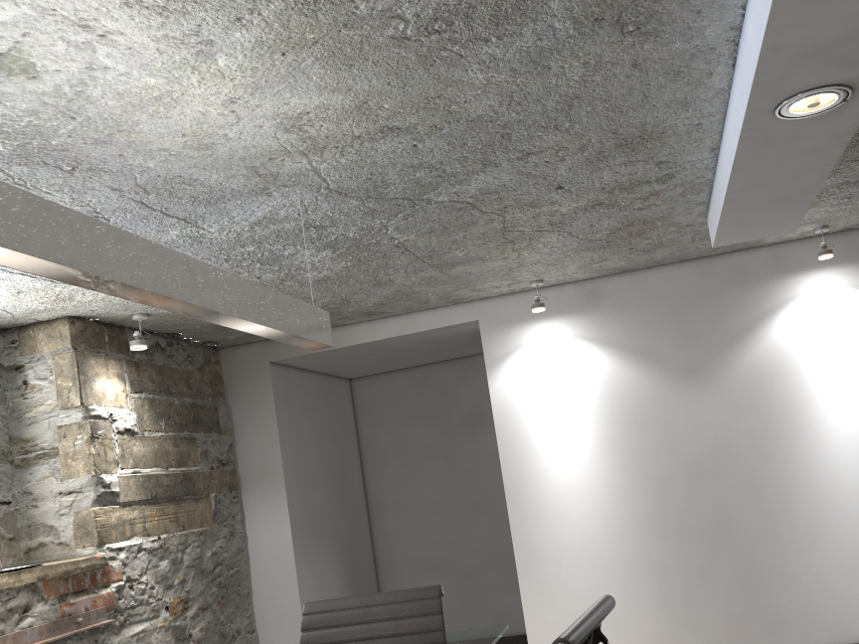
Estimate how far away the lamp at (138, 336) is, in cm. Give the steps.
Opposite edges: (139, 312), (138, 351)
Real size ≈ 18.3 cm
Size in pixels = √((139 - 138)² + (351 - 312)²) = 39 px
Focal length ≈ 880 px
Depth = focal length × real size / size in pixels = 880 × 18.3 / 39 = 412.9 cm
